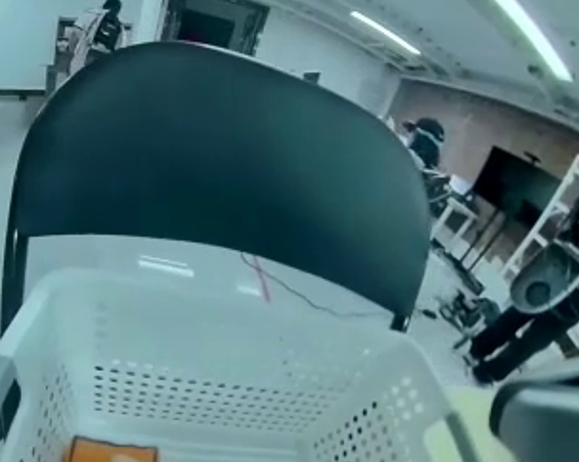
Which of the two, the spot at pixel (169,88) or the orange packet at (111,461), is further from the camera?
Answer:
the spot at pixel (169,88)
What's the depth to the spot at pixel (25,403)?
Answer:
95 millimeters
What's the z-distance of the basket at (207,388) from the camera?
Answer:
247 millimeters
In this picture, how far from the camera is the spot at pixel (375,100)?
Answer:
6280 millimeters
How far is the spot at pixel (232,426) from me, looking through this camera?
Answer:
284 millimeters
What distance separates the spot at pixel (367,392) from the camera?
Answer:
298 millimeters
